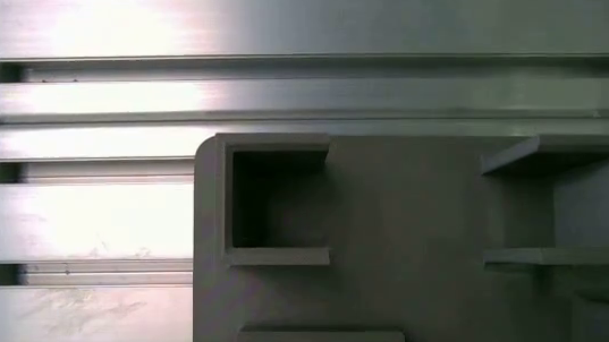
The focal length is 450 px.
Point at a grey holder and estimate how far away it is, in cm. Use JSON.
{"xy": [576, 206], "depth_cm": 15.5}
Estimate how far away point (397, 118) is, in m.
0.177
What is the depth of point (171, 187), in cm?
17.5
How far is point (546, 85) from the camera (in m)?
0.178
